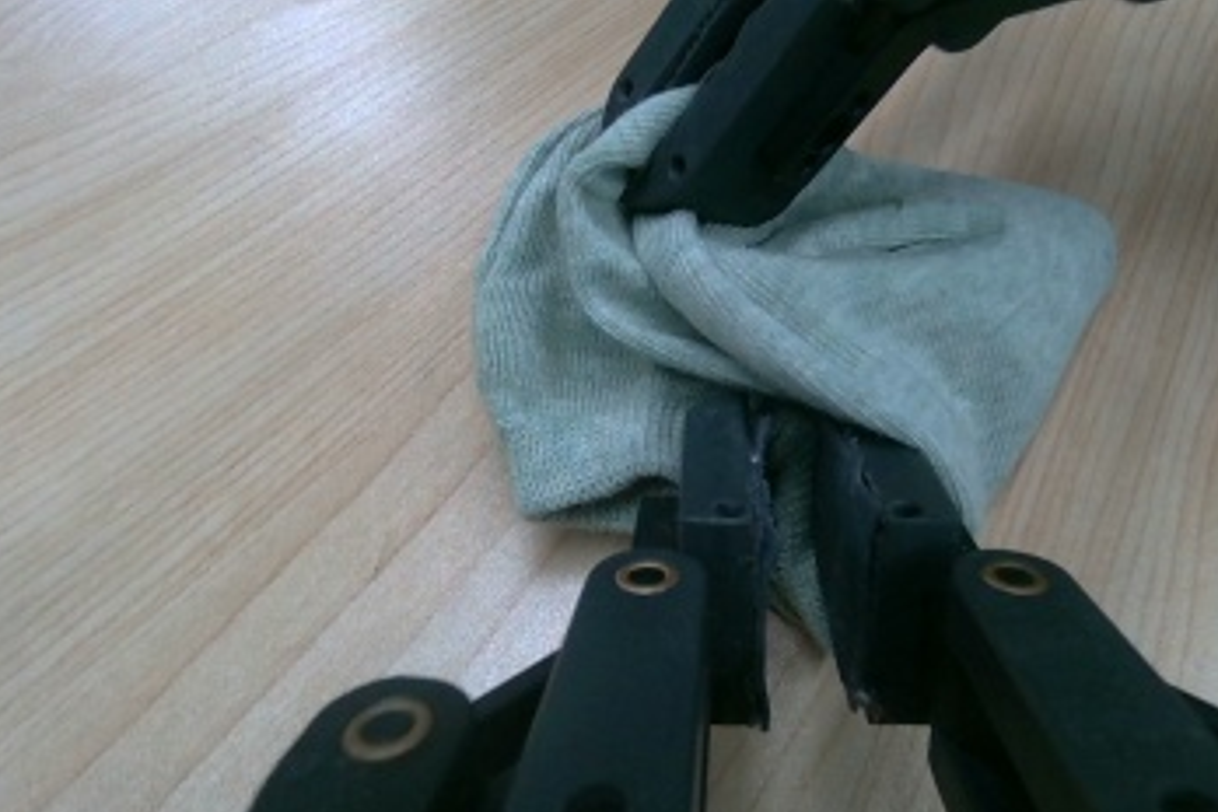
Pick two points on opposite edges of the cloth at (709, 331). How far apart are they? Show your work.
True size ≈ 8.5 cm
Edge pixels: (479, 267), (1039, 424)
Size in pixels = √((1039 − 479)² + (424 − 267)²) = 582 px
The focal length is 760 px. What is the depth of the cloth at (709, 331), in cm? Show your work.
Distance from the camera = focal length × true size ÷ size in pixels = 760 × 8.5 ÷ 582 = 11.1 cm
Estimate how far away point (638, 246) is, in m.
0.098
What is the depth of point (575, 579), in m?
0.107
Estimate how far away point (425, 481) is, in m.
0.117
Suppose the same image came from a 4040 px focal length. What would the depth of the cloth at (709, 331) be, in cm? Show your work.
Distance from the camera = focal length × true size ÷ size in pixels = 4040 × 8.5 ÷ 582 = 59.0 cm
